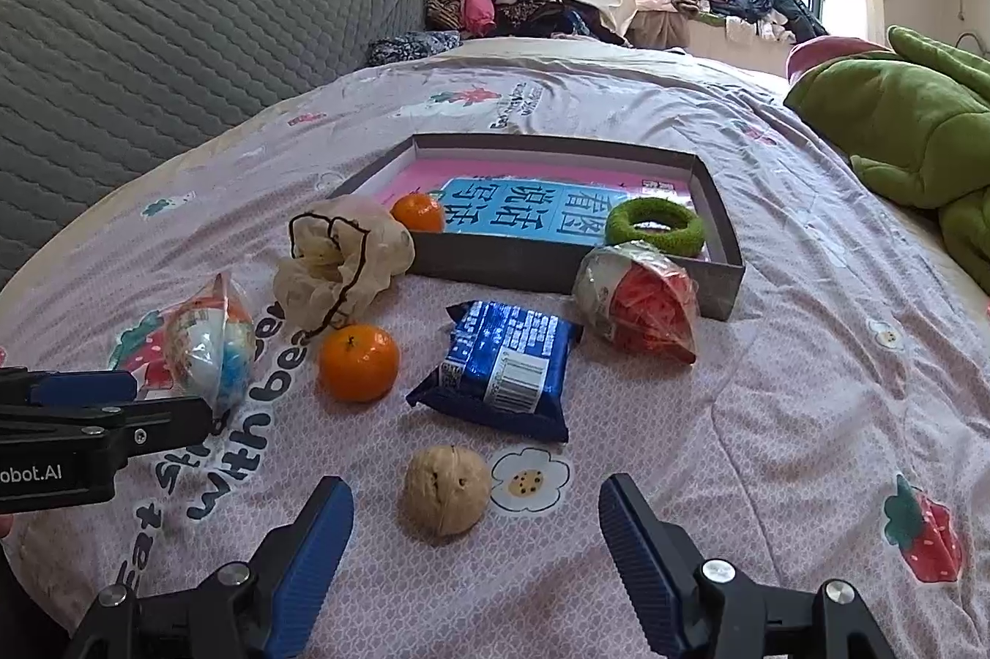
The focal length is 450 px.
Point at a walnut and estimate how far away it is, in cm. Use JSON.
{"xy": [447, 491], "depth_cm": 15.5}
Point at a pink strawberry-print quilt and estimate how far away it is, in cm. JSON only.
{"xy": [777, 439], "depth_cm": 17.5}
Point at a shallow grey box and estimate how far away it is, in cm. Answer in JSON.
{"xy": [557, 273], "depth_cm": 25.6}
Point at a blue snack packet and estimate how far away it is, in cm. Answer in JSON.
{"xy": [506, 365], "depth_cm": 18.6}
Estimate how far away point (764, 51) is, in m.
1.784
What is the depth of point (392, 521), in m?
0.169
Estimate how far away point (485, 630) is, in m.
0.134
